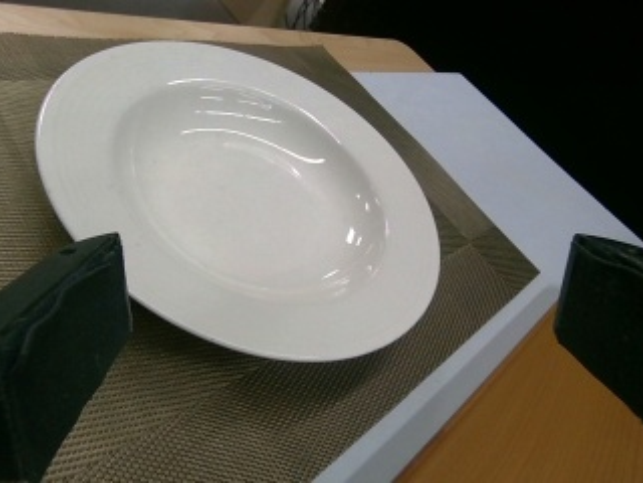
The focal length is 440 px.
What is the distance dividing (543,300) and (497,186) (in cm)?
13.4

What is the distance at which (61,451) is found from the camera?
14.1 cm

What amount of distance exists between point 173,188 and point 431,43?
1.292 meters

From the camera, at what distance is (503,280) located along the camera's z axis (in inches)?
13.13

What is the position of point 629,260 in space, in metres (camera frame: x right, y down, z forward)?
(0.053, 0.003, 0.078)

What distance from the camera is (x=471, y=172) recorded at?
0.426m

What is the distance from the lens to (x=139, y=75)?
0.759 ft

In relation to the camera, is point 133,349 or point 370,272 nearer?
point 133,349

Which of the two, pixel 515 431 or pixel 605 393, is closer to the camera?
pixel 515 431

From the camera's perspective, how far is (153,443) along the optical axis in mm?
156

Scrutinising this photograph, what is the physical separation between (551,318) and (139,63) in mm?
320

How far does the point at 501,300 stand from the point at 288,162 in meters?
0.179

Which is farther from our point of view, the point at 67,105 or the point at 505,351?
the point at 505,351

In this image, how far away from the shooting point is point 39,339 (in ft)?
0.195

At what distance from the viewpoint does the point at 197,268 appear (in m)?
0.187

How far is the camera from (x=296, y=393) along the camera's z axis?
196 mm

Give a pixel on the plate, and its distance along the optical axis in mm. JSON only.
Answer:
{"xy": [242, 192], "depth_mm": 250}

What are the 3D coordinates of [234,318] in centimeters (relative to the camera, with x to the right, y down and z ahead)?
(-3.4, 3.0, 16.7)
